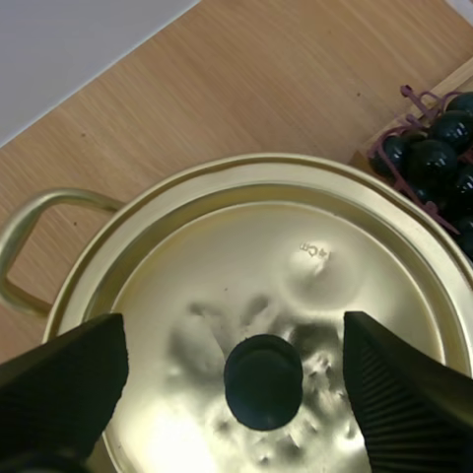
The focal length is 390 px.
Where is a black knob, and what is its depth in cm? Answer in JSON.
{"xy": [263, 380], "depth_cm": 11.4}
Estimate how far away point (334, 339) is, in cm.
14.2
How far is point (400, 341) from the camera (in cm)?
9.4
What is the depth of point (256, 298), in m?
0.146
